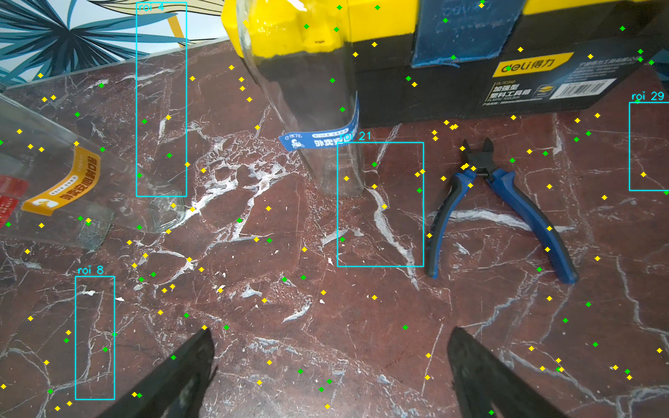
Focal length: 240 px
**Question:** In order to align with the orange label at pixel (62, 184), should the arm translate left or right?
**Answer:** left

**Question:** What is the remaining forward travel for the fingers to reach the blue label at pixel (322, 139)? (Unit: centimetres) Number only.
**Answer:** 11.2

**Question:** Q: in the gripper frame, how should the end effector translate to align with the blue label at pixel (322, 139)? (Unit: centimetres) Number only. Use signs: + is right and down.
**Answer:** -0.6, -5.1

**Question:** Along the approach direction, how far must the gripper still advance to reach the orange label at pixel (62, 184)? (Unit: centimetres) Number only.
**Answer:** 12.4

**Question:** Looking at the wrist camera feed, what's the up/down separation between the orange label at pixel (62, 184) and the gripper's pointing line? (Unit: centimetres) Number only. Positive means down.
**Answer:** -1.3

